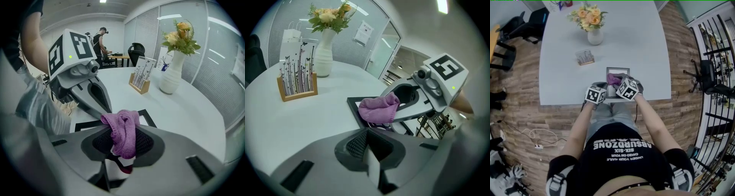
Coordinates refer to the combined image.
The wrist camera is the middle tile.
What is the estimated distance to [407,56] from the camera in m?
3.112

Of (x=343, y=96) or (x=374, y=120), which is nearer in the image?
(x=374, y=120)

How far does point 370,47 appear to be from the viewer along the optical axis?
1116mm

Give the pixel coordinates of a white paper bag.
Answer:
(293, 36)

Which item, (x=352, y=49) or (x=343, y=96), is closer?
(x=343, y=96)

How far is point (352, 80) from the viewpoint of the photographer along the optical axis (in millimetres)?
301

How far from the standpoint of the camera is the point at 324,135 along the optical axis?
7.4cm

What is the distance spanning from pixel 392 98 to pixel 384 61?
2.214 metres

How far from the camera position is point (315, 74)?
4.22 inches

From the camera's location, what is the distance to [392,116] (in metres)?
0.089

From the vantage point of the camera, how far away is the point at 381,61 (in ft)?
6.005

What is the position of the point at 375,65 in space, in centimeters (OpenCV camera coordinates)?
(32.4, -123.2, 200.0)

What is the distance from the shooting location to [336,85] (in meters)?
0.204

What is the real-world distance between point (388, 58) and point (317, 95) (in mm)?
2254

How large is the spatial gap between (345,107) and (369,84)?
248 mm

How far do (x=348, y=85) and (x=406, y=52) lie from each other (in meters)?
5.131

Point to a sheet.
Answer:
(363, 32)

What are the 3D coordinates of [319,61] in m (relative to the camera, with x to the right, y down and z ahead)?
(-0.180, -0.138, 0.157)

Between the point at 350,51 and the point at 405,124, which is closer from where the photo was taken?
the point at 405,124
